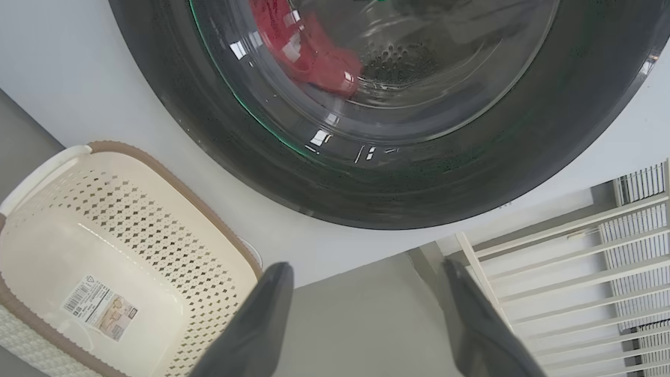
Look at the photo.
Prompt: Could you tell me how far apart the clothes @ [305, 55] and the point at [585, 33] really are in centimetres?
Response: I get 29.0 cm.

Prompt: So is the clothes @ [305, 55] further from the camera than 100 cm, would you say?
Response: no

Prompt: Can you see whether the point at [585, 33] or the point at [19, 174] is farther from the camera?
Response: The point at [19, 174] is more distant.

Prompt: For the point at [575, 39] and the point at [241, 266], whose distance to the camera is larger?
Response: the point at [241, 266]

